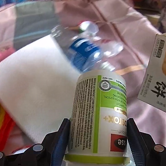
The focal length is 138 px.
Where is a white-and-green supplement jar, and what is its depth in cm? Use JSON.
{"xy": [101, 117], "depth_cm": 9.8}
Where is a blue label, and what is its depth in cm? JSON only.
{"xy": [83, 50], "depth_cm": 24.1}
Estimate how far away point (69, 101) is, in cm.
19.9
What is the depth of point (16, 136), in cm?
18.4
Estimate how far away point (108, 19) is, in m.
0.421
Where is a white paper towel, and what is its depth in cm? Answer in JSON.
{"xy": [29, 86], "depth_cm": 18.3}
